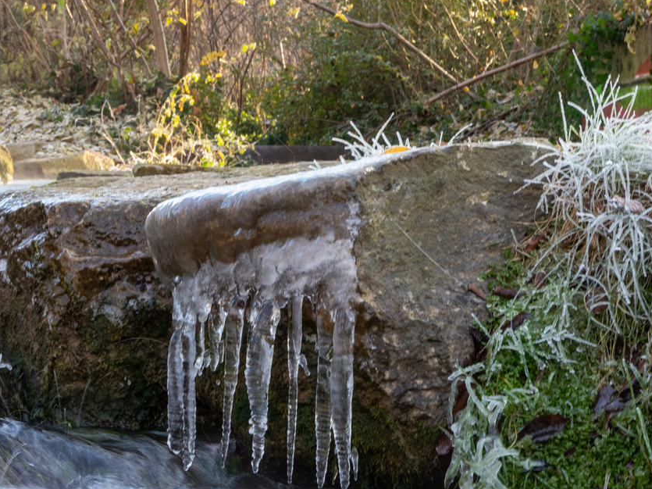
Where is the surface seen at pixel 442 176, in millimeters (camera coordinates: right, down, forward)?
(405, -235, 3351)

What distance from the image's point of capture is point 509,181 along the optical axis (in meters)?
3.49

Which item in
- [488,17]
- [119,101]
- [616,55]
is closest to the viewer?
[616,55]

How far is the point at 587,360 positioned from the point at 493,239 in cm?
55

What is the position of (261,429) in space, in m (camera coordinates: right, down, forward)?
(-0.22, 0.63, 3.18)

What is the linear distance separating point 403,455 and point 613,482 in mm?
660

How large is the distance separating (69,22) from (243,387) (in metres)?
12.5

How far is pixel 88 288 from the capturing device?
3.71 m

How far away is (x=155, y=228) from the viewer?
3351 millimetres

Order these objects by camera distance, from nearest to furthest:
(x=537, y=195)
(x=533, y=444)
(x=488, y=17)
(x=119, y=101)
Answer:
(x=533, y=444), (x=537, y=195), (x=488, y=17), (x=119, y=101)

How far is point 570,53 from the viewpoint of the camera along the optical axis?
933 centimetres

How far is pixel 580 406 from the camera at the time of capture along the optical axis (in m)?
2.98

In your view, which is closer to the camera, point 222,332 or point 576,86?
point 222,332

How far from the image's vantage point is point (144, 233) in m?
3.73

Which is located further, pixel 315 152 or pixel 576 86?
pixel 315 152

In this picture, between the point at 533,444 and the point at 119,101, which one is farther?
the point at 119,101

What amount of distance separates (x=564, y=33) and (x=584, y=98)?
1241 mm

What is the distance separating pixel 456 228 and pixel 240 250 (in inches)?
30.1

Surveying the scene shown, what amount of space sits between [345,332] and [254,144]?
26.6 feet

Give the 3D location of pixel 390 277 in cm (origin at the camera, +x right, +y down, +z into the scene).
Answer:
(21, 11, 313)

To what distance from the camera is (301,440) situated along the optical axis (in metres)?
3.42

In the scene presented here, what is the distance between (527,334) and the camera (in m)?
3.06

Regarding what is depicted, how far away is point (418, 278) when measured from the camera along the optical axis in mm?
3181
